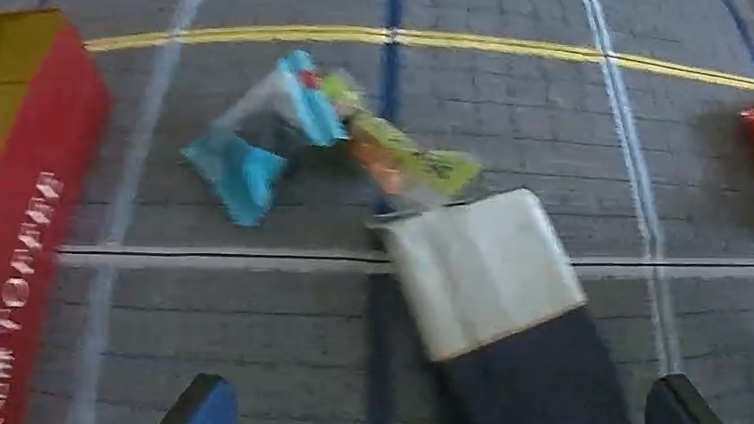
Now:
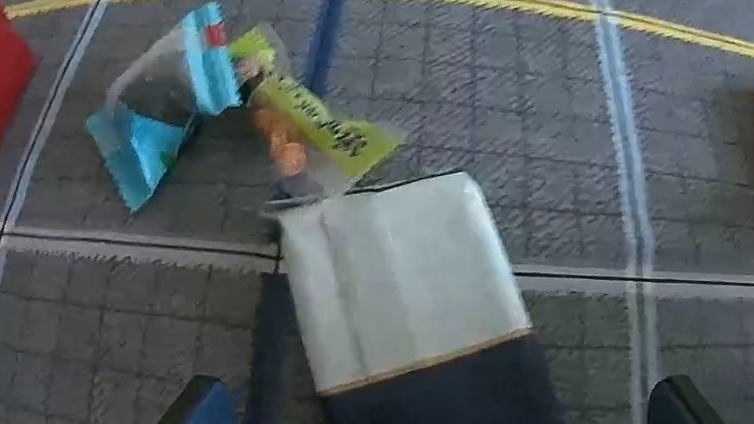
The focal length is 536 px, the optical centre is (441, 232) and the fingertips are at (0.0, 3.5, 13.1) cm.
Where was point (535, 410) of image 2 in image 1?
[594, 363]
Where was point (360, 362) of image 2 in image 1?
[466, 334]
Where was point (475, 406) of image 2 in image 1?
[552, 362]
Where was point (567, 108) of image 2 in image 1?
[588, 136]
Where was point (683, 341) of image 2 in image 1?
[691, 309]
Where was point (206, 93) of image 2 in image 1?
[314, 128]
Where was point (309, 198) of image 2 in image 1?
[410, 212]
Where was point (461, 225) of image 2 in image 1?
[529, 227]
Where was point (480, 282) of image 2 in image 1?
[547, 269]
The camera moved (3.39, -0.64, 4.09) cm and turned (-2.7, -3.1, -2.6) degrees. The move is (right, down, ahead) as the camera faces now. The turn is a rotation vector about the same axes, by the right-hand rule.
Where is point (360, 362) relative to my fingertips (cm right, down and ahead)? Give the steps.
Match in image 1: (466, 334)
Lens distortion: small
With the camera's turn undone = (466, 334) rotated by (2.7, 3.1, 2.6) degrees = (491, 310)
Shift in x = 491 - 360 = 131 px
Pixels from centre = 491 - 441 = 50 px
Depth = (focal length * move right - pixels from centre * move ahead) / shift = (536 * 3.39 - 50 * 4.09) / 131 = (1817.04 - 204.5) / 131 = 1612.54 / 131 = 12.3 cm
Right of the camera = (x - centre x) * depth / focal length = (360 - 441) * 12.3 / 536 = -1.9 cm
Down from the camera = (y - centre y) * depth / focal length = (362 - 232) * 12.3 / 536 = 3.0 cm
From the fingertips = (right, down, depth) - fingertips = (-1.9, 3.0, 12.3) - (0.0, 3.5, 13.1) = (-1.9, -0.5, -0.8) cm
Would closing now pinch that exact spot? yes
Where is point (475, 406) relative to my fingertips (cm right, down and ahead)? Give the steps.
Match in image 1: (552, 362)
Lens distortion: small
With the camera's turn undone = (552, 362) rotated by (2.7, 3.1, 2.6) degrees = (576, 343)
Shift in x = 576 - 475 = 101 px
Pixels from centre = 576 - 441 = 135 px
Depth = (focal length * move right - pixels from centre * move ahead) / shift = (536 * 3.39 - 135 * 4.09) / 101 = (1817.04 - 552.15) / 101 = 1264.89 / 101 = 12.5 cm
Right of the camera ~ 0.8 cm
Down from the camera ~ 4.3 cm
From the fingertips = (right, down, depth) - fingertips = (0.8, 4.3, 12.5) - (0.0, 3.5, 13.1) = (0.8, 0.8, -0.6) cm
Would closing now pinch that exact spot? yes
